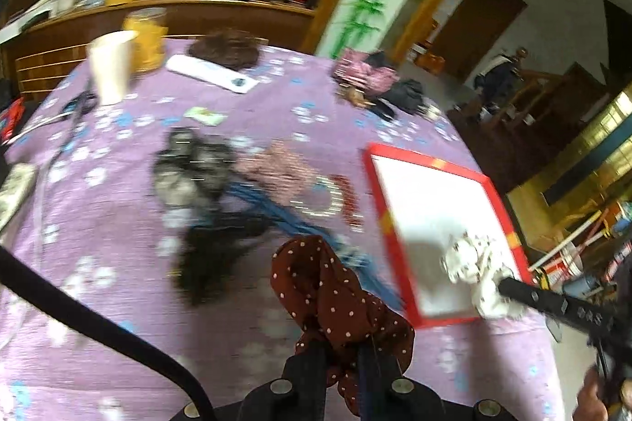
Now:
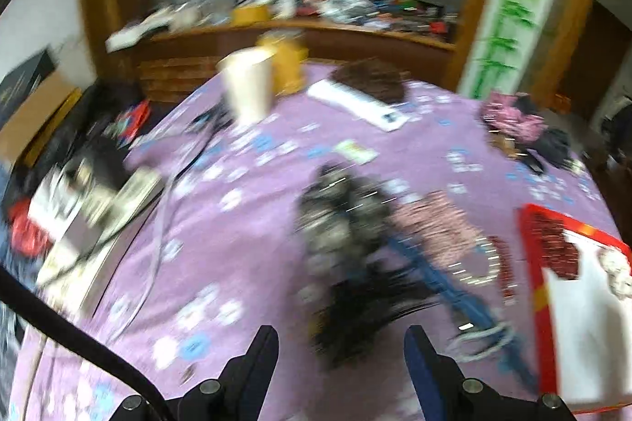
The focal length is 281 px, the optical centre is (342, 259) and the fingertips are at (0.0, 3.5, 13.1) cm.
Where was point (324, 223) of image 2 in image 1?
[174, 180]
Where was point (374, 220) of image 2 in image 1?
[217, 171]
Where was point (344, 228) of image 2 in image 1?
[191, 182]
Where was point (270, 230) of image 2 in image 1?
[132, 196]
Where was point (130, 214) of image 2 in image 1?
[14, 206]
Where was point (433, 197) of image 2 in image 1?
[273, 146]
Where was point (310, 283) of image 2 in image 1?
[167, 236]
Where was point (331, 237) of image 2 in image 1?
[180, 191]
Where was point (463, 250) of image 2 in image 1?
[304, 188]
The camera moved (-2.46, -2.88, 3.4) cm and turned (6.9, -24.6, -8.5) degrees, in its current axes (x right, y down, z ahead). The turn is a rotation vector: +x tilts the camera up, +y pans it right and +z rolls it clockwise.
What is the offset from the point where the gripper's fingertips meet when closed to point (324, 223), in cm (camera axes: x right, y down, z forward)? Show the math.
Match in image 1: (174, 180)
Lens distortion: too large to triangulate
Estimated depth ≈ 25.1 cm
Right of the camera = (x - centre x) × depth / focal length = (324 - 342) × 25.1 / 281 = -1.6 cm
Down from the camera = (y - centre y) × depth / focal length = (223 - 259) × 25.1 / 281 = -3.2 cm
From the fingertips = (right, down, depth) - fingertips = (-1.6, -3.2, 25.1) - (0.0, 3.5, 13.1) = (-1.6, -6.7, 12.0) cm
Between the fingers? no
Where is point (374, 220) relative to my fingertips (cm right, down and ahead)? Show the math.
Match in image 1: (217, 171)
Lens distortion: too large to triangulate
Estimated depth ≈ 24.1 cm
Right of the camera = (x - centre x) × depth / focal length = (374 - 342) × 24.1 / 281 = 2.7 cm
Down from the camera = (y - centre y) × depth / focal length = (220 - 259) × 24.1 / 281 = -3.3 cm
From the fingertips = (right, down, depth) - fingertips = (2.7, -3.3, 24.1) - (0.0, 3.5, 13.1) = (2.7, -6.8, 11.0) cm
Between the fingers? no
